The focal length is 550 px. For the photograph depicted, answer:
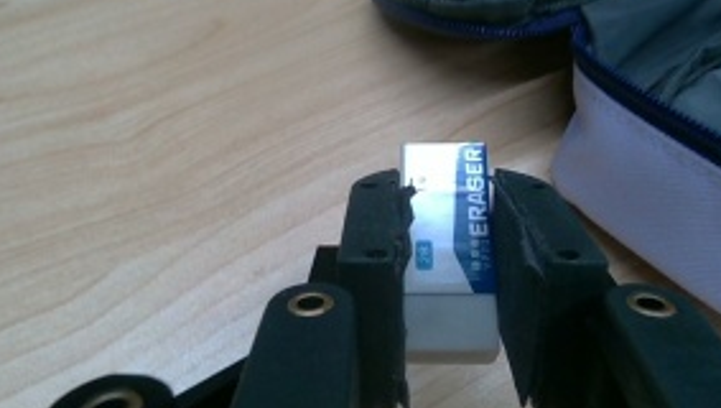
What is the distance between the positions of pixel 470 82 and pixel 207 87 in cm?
9.4

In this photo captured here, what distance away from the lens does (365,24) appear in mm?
219

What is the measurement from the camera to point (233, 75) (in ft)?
0.671

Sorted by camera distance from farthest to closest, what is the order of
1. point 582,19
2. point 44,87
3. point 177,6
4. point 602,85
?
point 177,6
point 44,87
point 582,19
point 602,85

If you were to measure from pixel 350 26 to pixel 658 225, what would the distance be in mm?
140

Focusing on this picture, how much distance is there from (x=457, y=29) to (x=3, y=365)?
15.2 cm

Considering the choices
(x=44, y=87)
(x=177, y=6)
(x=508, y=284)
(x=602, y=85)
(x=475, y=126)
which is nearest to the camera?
(x=508, y=284)

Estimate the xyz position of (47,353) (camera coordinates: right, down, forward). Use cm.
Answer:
(-7.9, 3.7, 14.5)

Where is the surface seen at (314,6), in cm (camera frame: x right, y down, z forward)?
(-1.9, -8.2, 22.8)

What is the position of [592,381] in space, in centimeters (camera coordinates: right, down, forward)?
(3.1, 2.3, 7.2)

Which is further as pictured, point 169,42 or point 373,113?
point 169,42

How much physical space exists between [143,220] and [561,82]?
0.147 metres

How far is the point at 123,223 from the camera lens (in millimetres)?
167

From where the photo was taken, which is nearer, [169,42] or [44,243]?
[44,243]

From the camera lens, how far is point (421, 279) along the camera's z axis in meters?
0.096

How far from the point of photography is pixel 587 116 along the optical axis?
0.142m

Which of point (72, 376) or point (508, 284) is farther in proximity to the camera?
point (72, 376)

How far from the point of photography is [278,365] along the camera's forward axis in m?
0.060

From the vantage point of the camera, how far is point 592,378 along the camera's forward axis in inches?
2.84

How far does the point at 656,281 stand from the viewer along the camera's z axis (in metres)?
0.145

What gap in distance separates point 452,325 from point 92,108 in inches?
6.35

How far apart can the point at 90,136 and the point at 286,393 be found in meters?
0.163

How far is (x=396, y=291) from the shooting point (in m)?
0.077
